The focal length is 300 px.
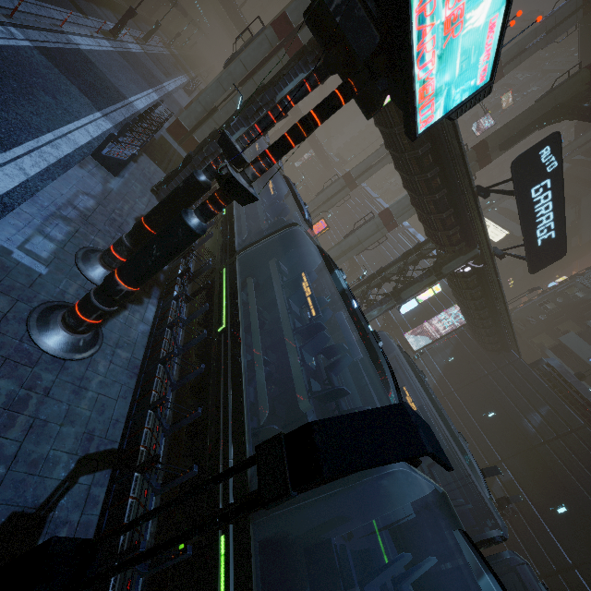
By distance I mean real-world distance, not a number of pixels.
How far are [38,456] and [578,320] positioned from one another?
1887 inches

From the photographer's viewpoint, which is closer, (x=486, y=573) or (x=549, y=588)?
(x=486, y=573)

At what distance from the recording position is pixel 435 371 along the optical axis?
93.5 feet

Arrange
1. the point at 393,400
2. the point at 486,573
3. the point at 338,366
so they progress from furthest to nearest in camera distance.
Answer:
1. the point at 338,366
2. the point at 393,400
3. the point at 486,573

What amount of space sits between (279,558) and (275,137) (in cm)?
6831

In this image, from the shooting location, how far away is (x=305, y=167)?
259 feet

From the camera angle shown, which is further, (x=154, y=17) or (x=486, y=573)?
(x=154, y=17)

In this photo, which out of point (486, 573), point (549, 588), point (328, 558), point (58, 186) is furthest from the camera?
point (549, 588)

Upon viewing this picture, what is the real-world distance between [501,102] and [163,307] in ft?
279

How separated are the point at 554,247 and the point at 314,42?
51.6 ft

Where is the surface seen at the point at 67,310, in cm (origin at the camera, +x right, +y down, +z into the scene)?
(-466, 31, 605)

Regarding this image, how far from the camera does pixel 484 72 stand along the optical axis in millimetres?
4703

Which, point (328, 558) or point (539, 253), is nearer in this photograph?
point (328, 558)

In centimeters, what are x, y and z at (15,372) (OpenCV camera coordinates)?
(-491, 135, 518)

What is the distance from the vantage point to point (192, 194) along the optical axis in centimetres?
718

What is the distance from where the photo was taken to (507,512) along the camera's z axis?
18875mm

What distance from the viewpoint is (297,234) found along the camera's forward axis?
36.1 ft

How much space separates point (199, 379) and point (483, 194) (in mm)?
15156

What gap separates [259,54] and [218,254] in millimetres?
14352

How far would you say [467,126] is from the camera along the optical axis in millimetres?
63656

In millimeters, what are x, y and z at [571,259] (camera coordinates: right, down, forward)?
(45999, -6087, 49312)

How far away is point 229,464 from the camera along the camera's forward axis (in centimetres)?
583

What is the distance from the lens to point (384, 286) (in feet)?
127
